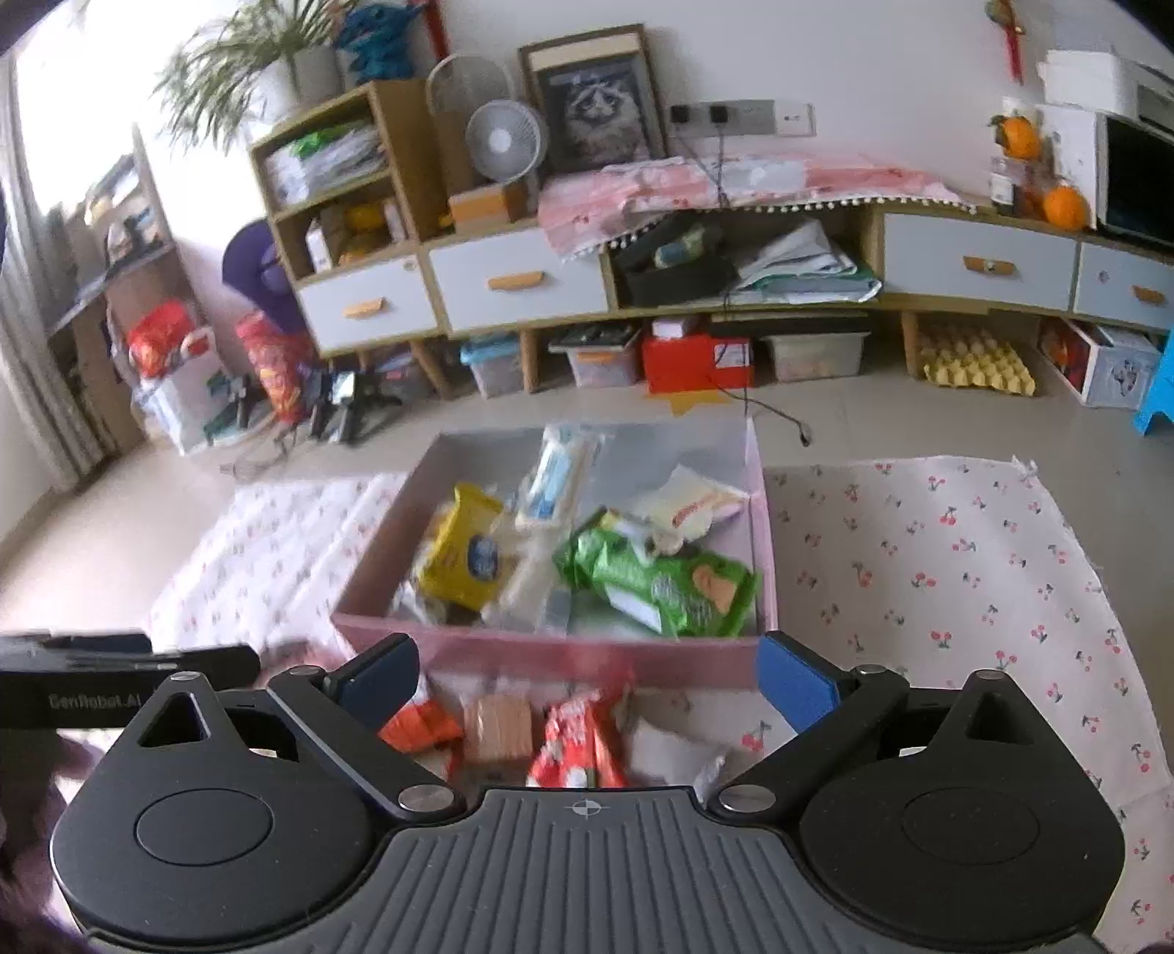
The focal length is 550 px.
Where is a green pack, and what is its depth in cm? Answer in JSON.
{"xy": [695, 591], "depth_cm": 27.5}
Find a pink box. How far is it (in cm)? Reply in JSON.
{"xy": [483, 459], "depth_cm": 43.4}
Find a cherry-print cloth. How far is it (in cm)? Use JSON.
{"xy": [935, 571], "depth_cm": 29.5}
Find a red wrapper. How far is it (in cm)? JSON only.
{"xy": [580, 750], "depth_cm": 23.3}
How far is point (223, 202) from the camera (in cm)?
122.7
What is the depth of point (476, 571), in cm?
32.3
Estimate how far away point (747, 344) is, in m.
1.04
